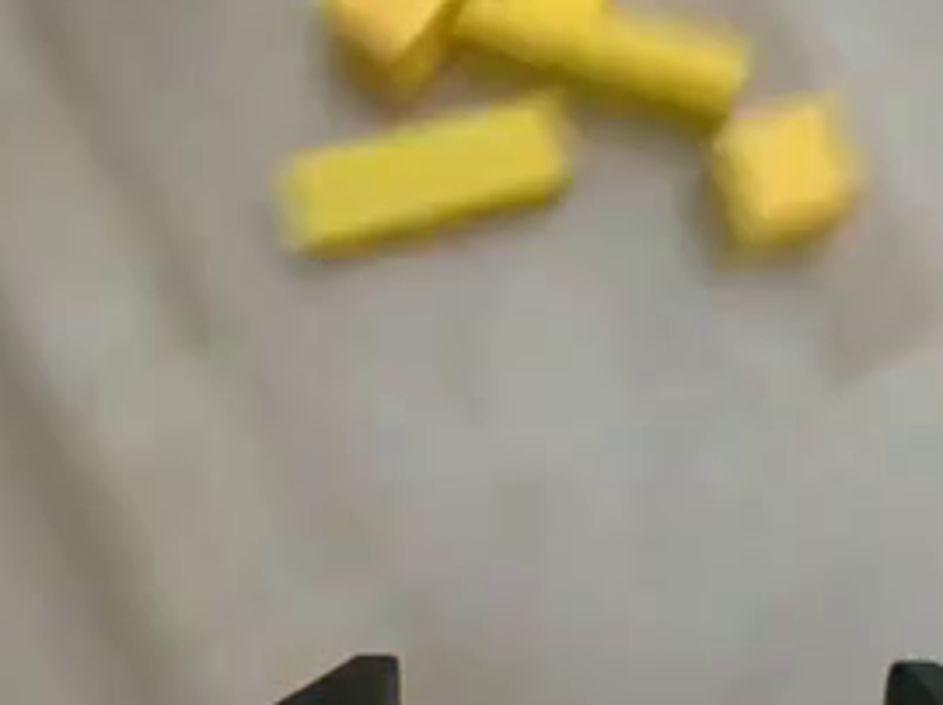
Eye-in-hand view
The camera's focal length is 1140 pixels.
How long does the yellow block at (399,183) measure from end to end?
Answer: 7.7cm.
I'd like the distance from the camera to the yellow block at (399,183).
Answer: 30.2cm.
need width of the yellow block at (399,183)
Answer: 2.8cm.
